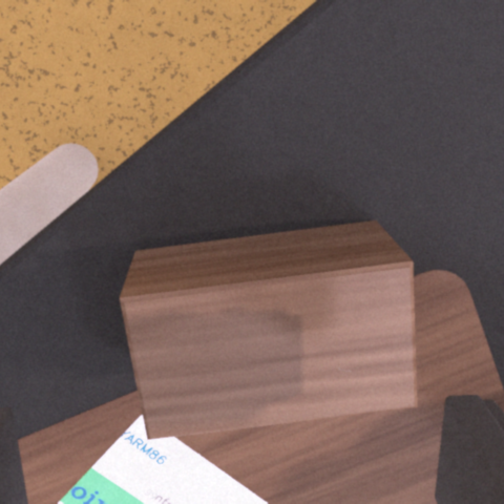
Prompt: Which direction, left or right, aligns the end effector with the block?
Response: Right

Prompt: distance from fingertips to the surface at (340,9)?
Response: 12 centimeters

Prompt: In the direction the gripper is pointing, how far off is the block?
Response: 4 centimeters

